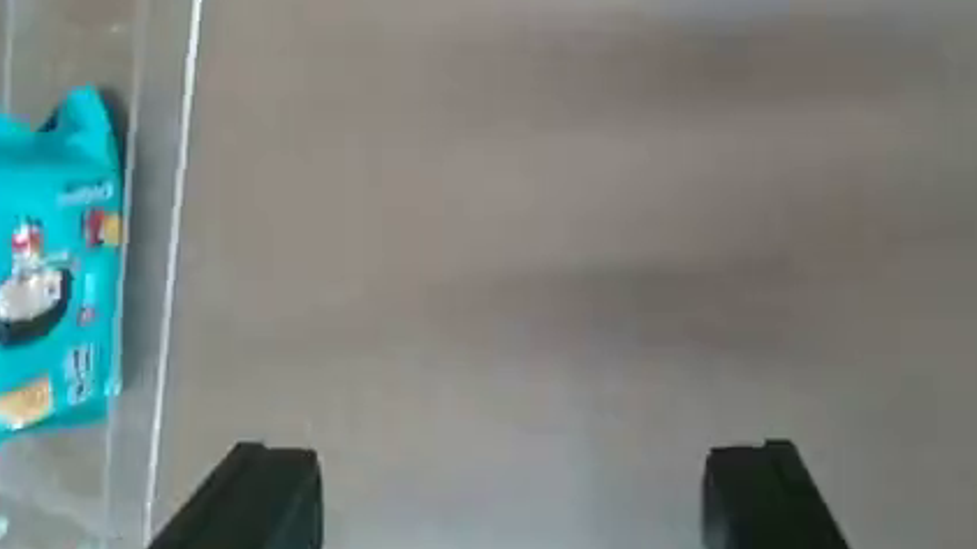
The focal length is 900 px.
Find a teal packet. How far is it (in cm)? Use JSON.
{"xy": [35, 193], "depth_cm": 29.1}
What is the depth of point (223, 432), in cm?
35.0
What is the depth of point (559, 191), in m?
0.297
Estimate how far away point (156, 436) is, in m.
0.357
